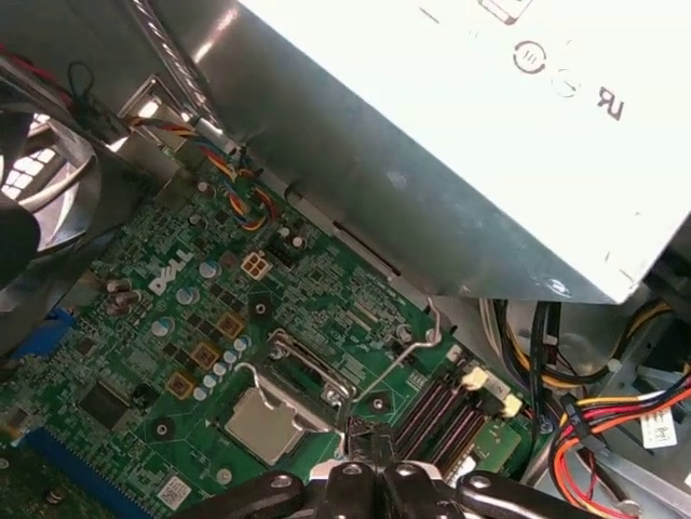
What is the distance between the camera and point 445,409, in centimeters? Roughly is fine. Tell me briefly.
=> Point 445,409 appears at a camera distance of 21 centimeters.
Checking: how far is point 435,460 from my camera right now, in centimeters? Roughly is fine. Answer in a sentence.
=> In this image, the depth of point 435,460 is roughly 21 centimeters.
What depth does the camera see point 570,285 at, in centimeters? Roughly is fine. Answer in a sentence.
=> Seen from the camera, point 570,285 lies at a depth of 9 centimeters.
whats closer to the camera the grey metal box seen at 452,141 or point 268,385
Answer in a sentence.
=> Depth-wise, of the grey metal box seen at 452,141 and point 268,385, the nearer is the grey metal box seen at 452,141.
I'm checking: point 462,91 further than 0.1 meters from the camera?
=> no
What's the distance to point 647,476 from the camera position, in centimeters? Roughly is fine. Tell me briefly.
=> Point 647,476 appears at a camera distance of 17 centimeters.
